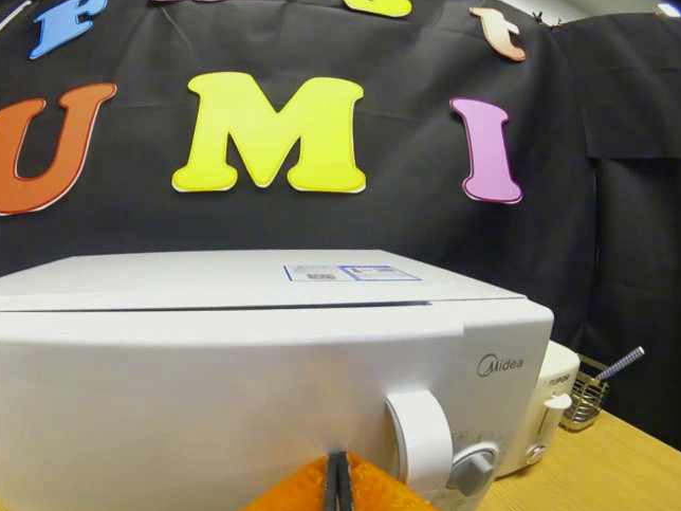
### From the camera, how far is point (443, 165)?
25.2 inches

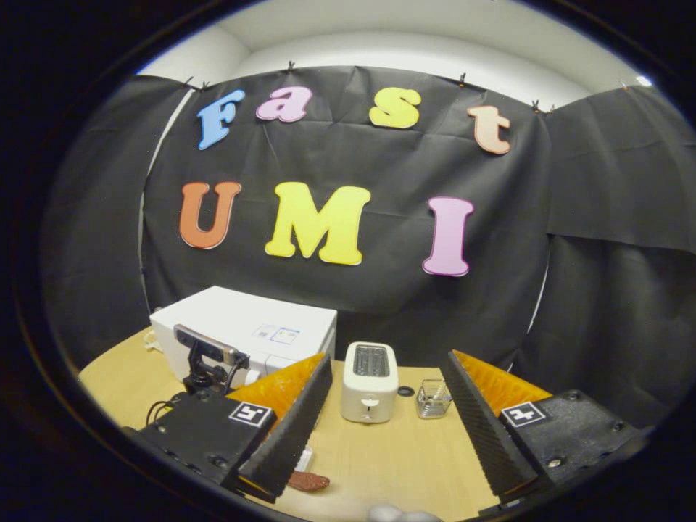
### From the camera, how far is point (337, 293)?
32.4 inches

